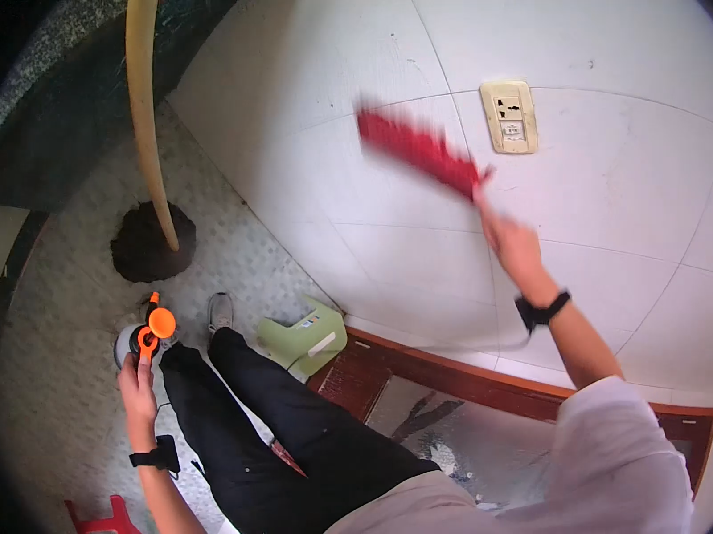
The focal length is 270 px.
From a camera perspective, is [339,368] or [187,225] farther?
[339,368]

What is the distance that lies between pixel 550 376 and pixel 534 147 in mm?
855

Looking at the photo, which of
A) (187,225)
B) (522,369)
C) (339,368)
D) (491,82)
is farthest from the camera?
(339,368)

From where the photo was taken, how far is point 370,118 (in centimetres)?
42.4

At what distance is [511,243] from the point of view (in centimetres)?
37.9

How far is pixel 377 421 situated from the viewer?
1029mm

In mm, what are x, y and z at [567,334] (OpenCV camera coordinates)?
(316, 102, 312)

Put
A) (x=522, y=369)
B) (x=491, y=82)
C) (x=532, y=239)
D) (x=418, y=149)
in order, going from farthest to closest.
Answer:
(x=522, y=369) > (x=418, y=149) > (x=532, y=239) > (x=491, y=82)

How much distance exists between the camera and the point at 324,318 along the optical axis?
3.594 ft

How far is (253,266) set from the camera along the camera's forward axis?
1.04m

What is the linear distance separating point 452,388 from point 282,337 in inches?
28.10

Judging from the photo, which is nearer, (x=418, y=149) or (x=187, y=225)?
(x=418, y=149)

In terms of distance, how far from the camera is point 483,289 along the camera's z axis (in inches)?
26.39

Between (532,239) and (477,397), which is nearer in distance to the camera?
(532,239)

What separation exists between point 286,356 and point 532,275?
962mm

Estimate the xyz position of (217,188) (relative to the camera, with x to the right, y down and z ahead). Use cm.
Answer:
(-50.5, -28.3, 87.0)

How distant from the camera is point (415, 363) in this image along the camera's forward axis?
1.09 metres

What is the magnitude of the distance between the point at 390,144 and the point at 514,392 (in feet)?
3.05

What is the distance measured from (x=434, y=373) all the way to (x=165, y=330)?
3.242 feet

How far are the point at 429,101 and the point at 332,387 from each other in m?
1.27

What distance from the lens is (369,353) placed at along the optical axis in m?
1.27

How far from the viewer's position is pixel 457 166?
1.361 ft

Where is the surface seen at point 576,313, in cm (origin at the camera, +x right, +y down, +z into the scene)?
(33.7, 7.1, 31.7)
